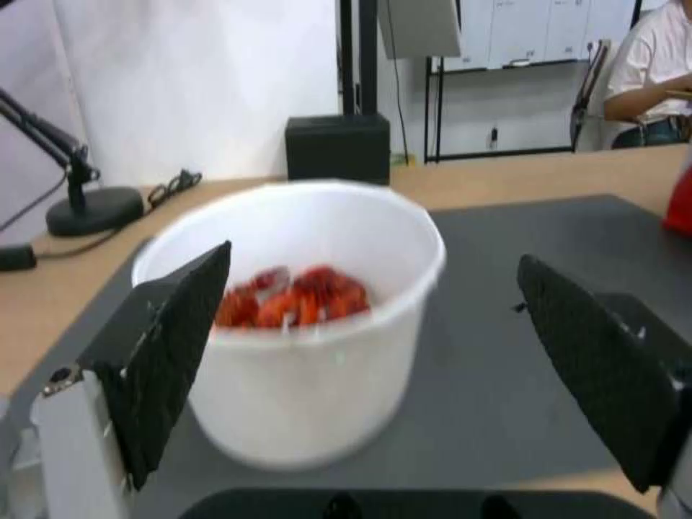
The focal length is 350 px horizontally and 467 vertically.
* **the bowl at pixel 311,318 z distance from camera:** 31.5cm
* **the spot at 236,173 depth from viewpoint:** 77.4cm
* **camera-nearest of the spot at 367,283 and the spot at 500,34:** the spot at 367,283
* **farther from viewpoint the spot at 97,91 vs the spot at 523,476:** the spot at 97,91
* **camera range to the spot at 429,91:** 279.5cm
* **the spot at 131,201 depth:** 60.7cm
